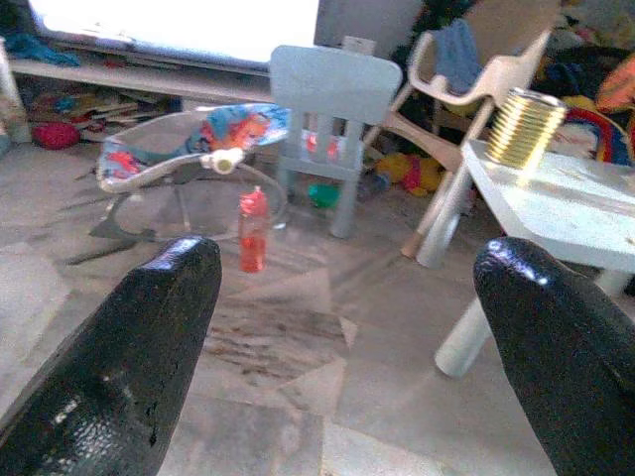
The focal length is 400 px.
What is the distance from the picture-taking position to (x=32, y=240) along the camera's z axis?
1.226m

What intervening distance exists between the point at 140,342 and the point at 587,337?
72 millimetres

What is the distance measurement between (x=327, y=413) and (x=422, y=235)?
71.4 cm

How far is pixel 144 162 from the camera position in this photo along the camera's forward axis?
4.525 ft

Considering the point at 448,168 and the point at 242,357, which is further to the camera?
the point at 448,168

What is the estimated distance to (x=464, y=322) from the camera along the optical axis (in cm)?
98.0

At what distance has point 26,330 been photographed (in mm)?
973

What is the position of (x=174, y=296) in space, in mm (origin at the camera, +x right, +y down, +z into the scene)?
(-26, 11, 74)

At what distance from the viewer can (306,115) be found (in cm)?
126.2

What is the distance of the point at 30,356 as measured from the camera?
920 mm

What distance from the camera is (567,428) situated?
0.232ft

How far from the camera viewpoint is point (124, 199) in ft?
3.900

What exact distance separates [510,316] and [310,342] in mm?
1013

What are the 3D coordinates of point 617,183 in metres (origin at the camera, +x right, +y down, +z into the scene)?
(0.782, -0.131, 1.051)

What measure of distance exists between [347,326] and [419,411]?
0.282 m
